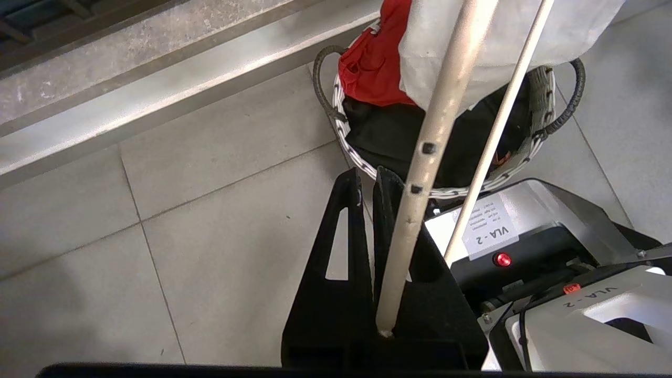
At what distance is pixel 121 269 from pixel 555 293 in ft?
3.32

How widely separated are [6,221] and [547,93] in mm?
1379

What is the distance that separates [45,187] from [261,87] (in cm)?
68.5

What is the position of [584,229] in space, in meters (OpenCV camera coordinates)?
(0.475, 0.068, 0.646)

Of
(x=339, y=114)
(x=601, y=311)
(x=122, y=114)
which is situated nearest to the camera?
(x=601, y=311)

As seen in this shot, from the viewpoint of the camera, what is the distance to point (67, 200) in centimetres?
96.4

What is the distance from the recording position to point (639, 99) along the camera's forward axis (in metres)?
0.93

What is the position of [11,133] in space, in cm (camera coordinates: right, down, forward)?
(-76.3, -14.4, 79.4)

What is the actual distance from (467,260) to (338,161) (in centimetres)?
45.3

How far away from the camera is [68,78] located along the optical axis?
0.73m

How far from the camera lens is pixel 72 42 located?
0.71 meters

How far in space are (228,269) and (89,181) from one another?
1.585ft

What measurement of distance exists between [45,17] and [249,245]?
2.156 ft

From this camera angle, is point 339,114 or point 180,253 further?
point 180,253

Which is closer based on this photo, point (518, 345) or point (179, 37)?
point (518, 345)

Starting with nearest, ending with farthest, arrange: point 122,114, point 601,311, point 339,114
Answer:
point 601,311 < point 339,114 < point 122,114

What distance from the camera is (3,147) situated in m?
0.83

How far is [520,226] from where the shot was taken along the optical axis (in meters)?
0.63

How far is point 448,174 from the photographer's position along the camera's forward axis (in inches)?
24.13

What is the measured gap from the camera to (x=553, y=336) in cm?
36.9

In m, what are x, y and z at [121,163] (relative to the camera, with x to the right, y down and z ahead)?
(-0.617, -0.090, 0.972)

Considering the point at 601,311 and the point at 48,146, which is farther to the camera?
the point at 48,146

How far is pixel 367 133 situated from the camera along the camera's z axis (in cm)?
62.1
